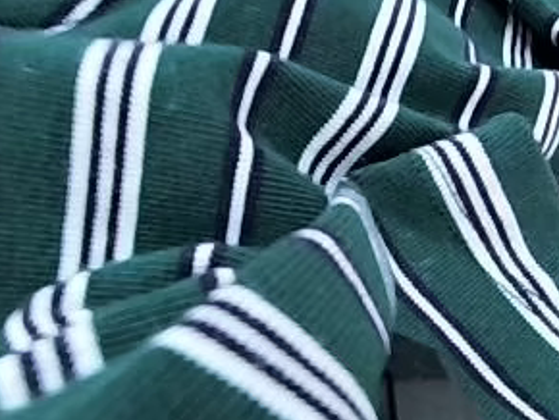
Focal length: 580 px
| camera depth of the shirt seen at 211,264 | 0.087 meters |
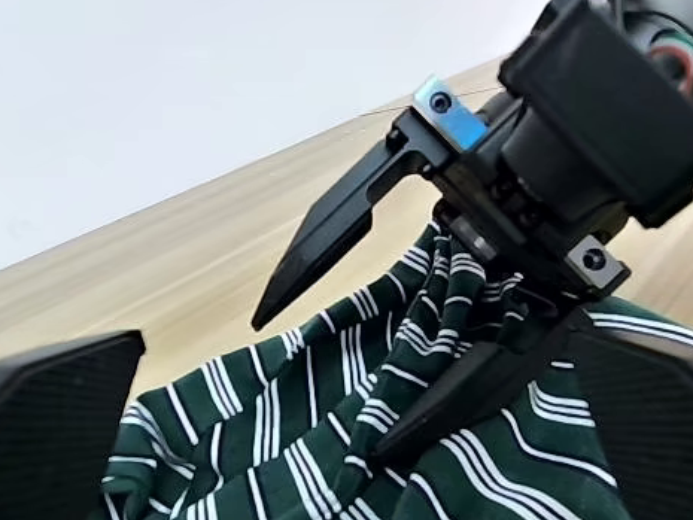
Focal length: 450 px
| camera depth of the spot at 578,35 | 0.129 meters |
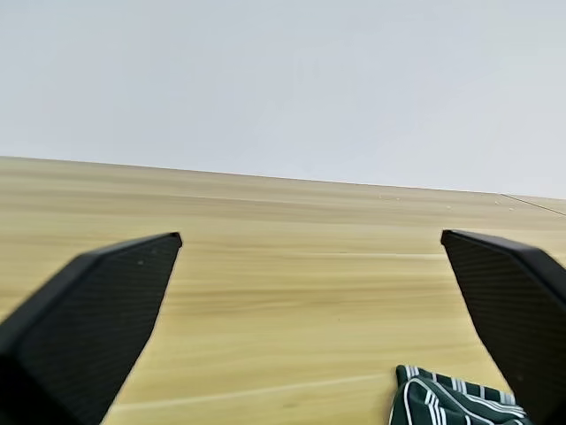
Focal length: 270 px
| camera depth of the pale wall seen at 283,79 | 0.569 meters |
